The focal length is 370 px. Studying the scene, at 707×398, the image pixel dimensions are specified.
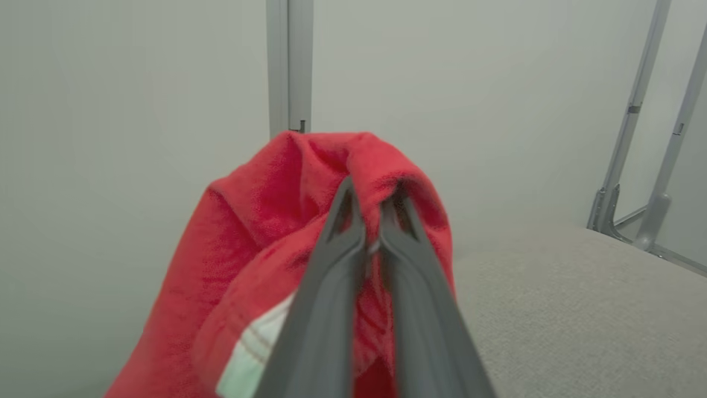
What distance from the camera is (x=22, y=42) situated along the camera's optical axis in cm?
37.4

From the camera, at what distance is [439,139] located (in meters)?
0.696

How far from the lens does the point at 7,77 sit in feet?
1.245

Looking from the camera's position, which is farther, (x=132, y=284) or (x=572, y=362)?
(x=132, y=284)

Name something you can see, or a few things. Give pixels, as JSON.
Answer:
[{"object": "red cloth", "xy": [262, 239]}]

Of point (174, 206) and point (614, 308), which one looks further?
point (174, 206)

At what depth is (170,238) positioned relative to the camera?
52.6 centimetres

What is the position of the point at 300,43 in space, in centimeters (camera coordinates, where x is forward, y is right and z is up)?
(50.8, -7.6, 22.2)

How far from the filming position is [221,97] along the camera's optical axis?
48.5 cm

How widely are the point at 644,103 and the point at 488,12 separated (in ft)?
2.273

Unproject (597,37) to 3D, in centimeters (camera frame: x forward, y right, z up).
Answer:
(77.4, 57.3, 37.6)

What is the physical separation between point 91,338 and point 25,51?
0.376 m

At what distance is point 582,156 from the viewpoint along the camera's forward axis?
93.3cm

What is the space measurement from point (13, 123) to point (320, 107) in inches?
14.19

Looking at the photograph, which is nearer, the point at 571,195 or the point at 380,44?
the point at 380,44

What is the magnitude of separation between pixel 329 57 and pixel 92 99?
303mm

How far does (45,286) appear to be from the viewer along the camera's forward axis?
1.567 feet

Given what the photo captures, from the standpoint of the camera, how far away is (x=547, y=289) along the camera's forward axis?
428 mm
